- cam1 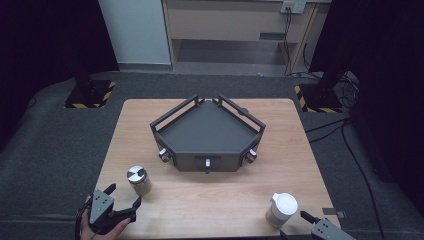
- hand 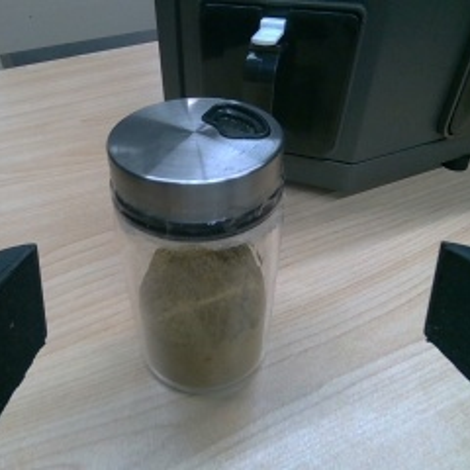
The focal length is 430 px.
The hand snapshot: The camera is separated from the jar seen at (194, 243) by 108 millimetres.
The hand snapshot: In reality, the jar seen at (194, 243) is 42 millimetres wide.
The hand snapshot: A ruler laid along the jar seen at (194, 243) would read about 99 millimetres.
